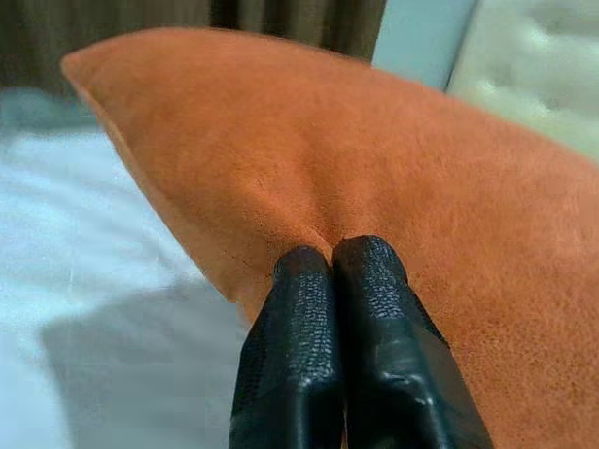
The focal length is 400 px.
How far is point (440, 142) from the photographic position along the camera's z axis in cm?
15.0

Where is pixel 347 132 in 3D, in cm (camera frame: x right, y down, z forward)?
(1.8, -3.5, 15.0)

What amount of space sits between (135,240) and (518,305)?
1.856 ft

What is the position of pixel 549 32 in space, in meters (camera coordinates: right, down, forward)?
(0.587, -0.451, 0.915)

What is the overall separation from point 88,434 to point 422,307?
404 millimetres

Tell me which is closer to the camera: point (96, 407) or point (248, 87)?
point (248, 87)

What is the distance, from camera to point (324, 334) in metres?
0.06

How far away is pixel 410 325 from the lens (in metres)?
0.06

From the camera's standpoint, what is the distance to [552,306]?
0.10 meters

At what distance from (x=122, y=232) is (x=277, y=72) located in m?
0.47

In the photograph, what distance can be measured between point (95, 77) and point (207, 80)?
117mm

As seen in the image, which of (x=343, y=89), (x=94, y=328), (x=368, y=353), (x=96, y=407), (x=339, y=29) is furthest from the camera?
(x=339, y=29)

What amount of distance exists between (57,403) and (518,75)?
1140 mm

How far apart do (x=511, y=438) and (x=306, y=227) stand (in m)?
0.07

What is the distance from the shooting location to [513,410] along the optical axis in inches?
3.21

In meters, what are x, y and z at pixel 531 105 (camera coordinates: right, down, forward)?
(0.580, -0.298, 0.977)

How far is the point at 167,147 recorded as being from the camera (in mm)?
168

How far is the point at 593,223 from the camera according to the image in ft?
0.40

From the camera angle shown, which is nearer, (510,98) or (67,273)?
(67,273)

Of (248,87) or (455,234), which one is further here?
(248,87)

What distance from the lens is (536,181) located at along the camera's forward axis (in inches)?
5.36

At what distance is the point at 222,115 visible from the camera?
16.8 cm

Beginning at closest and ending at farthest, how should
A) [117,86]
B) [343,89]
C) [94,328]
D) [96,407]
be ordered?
[343,89] < [117,86] < [96,407] < [94,328]
